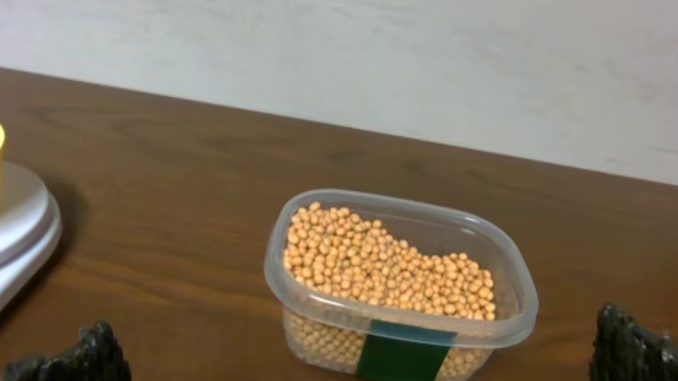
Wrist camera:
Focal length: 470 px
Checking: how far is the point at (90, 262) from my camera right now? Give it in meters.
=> 0.334 meters.
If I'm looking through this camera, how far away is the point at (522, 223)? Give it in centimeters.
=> 48.3 centimeters.
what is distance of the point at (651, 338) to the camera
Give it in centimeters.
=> 7.9 centimeters.
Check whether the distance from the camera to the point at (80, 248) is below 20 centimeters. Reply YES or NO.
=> NO.
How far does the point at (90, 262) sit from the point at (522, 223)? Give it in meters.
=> 0.396 meters.
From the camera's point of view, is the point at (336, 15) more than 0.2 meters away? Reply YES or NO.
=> YES.
